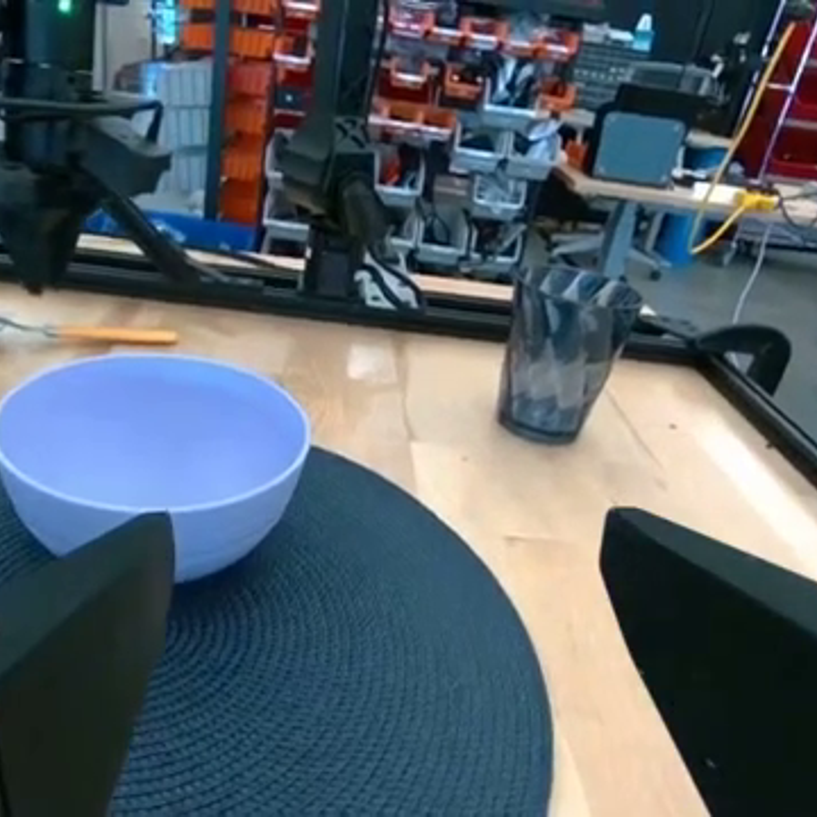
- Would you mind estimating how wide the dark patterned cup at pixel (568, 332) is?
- 7.0 centimeters
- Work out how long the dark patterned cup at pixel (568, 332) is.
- 12.9 centimeters
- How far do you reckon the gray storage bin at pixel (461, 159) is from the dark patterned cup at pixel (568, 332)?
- 177.1 centimeters
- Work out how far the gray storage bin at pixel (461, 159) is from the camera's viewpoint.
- 212.1 centimeters
